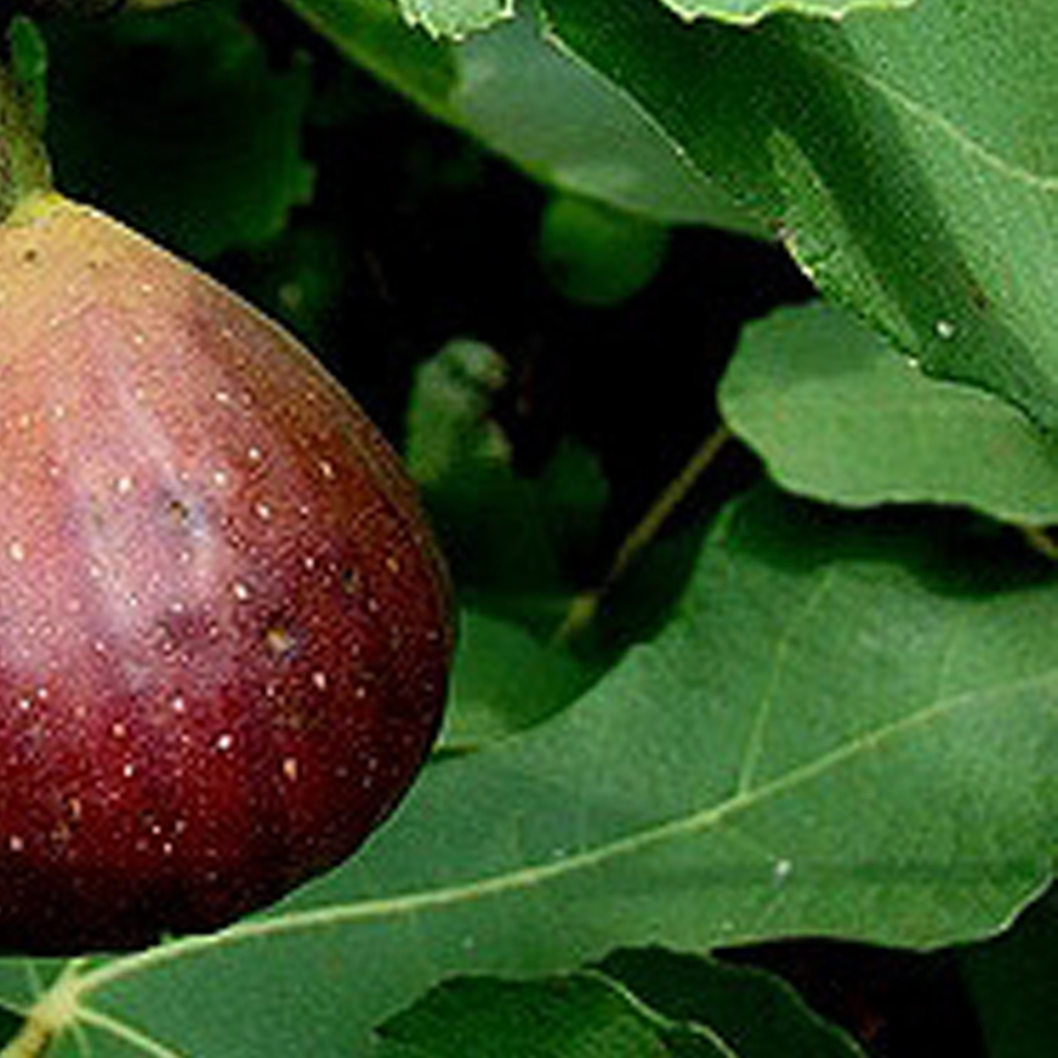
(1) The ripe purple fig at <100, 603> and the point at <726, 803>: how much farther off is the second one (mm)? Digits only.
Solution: 99
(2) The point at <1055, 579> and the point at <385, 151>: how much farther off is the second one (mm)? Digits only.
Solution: 88
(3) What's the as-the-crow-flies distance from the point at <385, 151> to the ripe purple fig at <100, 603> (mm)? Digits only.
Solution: 198
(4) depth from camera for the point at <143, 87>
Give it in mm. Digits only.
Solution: 527
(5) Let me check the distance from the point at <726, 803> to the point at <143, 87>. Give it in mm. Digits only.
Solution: 100
